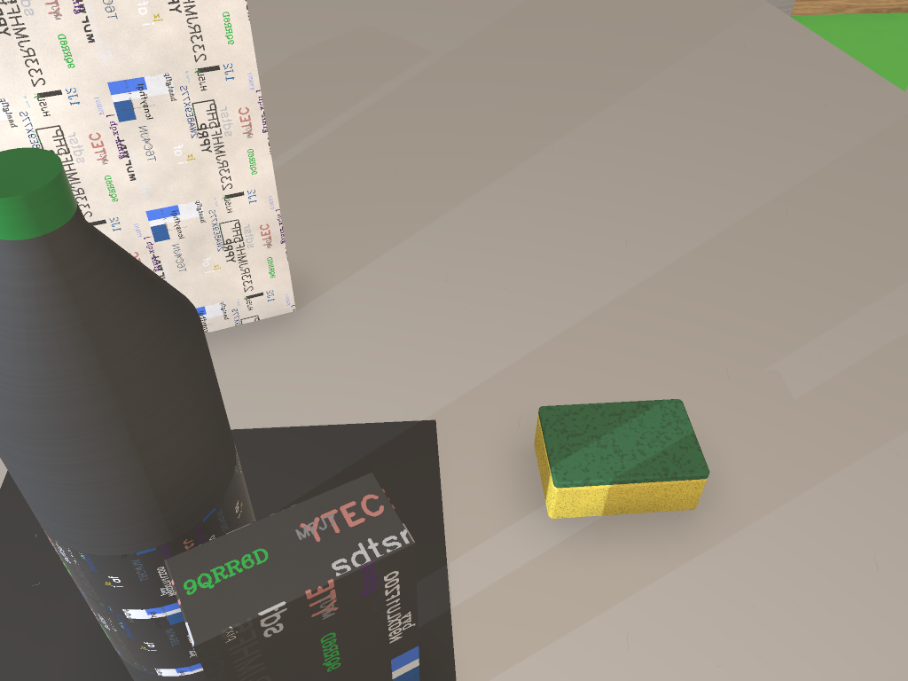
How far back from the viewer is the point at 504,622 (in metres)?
0.480

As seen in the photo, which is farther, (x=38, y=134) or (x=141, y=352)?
(x=38, y=134)

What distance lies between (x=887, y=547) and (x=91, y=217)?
1.879ft

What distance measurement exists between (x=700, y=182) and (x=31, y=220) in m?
0.706

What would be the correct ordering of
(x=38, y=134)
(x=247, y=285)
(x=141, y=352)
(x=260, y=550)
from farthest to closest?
(x=247, y=285) → (x=38, y=134) → (x=260, y=550) → (x=141, y=352)

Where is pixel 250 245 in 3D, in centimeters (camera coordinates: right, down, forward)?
(-15.6, -7.3, 61.7)

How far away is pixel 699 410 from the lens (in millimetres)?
604

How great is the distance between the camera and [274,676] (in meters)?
0.326

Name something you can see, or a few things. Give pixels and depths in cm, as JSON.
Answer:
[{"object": "sponge", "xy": [619, 458], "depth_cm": 51.9}]

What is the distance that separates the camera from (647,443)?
1.734ft

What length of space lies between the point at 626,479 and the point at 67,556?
1.047 feet

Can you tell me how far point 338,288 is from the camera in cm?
70.0

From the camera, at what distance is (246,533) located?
1.040 feet

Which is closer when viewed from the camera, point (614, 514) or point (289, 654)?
point (289, 654)

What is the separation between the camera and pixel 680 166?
0.853 metres

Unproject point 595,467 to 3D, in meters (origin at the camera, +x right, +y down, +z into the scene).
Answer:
(0.090, 0.081, 0.514)

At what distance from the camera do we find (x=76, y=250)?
0.889 ft

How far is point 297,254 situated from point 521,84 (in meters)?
0.409
